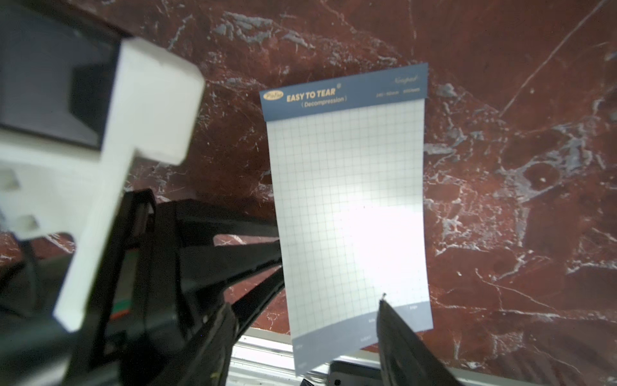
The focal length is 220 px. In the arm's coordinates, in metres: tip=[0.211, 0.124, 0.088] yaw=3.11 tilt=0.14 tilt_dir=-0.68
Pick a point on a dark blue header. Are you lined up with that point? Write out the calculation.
Dark blue header: at (395, 85)
Where the gripper would land: (316, 217)
Error right in the picture ≈ 0.043 m
Error up in the picture ≈ 0.088 m
Picture right, in the arm's axes = (cos(yaw), sin(yaw)) = (cos(3.11), sin(3.11)) = (-1.000, 0.032)
Picture up, in the arm's axes = (-sin(yaw), cos(yaw)) = (-0.032, -1.000)
Move = error right · picture right + error up · picture up = 0.043 · (-1.000, 0.032) + 0.088 · (-0.032, -1.000) = (-0.046, -0.087) m
Target = tip + move = (0.211, 0.124) + (-0.046, -0.087) = (0.165, 0.037) m
Distance to move = √((-0.046)² + (-0.087)²) = 0.098 m
Lined up (within 0.02 m)? 0.098 ≥ 0.02, so no
